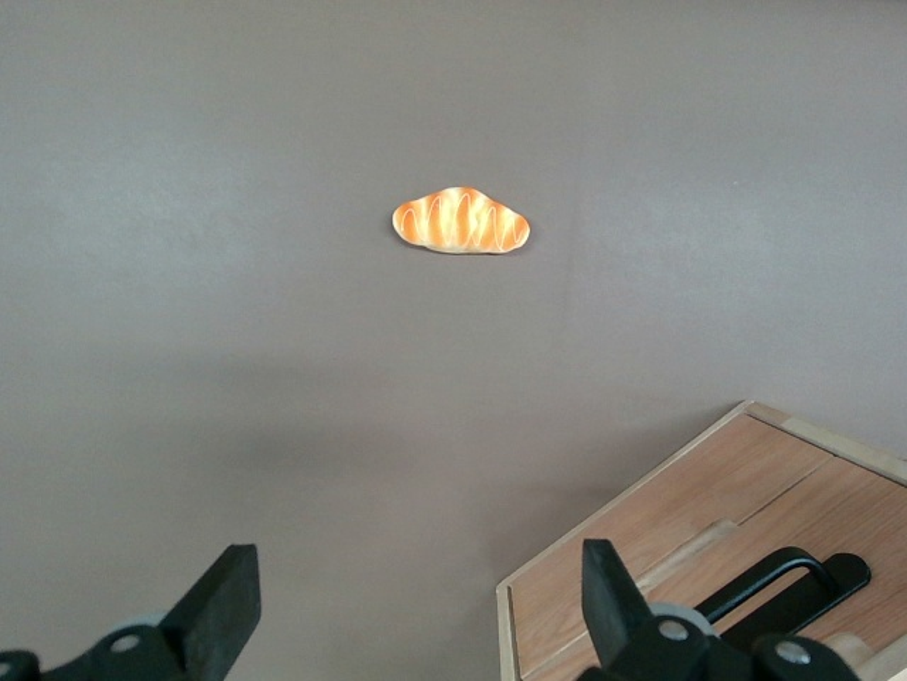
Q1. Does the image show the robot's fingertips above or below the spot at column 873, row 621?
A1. The robot's fingertips appear above the spot at column 873, row 621 in the image.

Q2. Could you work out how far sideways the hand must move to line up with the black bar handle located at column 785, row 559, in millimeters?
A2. Close to 211 mm right.

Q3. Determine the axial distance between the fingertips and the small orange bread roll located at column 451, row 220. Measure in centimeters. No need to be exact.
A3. That'd be 37 cm.

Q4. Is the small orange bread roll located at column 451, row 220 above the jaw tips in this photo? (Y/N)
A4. Y.

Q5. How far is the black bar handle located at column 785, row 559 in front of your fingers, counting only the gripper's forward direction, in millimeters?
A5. About 151 mm along the axis.

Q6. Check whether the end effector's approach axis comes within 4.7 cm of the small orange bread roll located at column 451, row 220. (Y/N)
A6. N

